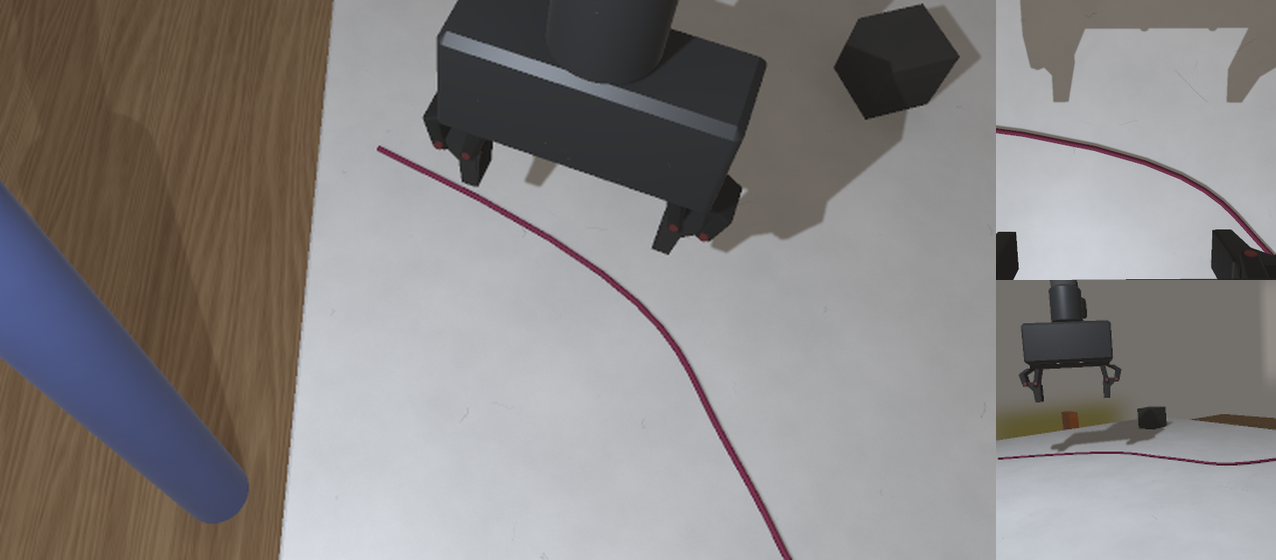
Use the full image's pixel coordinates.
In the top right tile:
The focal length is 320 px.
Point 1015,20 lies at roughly 22.1 cm from the camera.
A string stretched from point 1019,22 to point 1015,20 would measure 0.3 cm.
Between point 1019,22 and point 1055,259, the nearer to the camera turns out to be point 1019,22.
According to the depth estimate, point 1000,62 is 22.7 cm from the camera.
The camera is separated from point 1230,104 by 24.2 cm.
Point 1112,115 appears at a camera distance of 23.9 cm.
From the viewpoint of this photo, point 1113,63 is 23.1 cm away.
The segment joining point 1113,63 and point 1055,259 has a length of 16.4 cm.
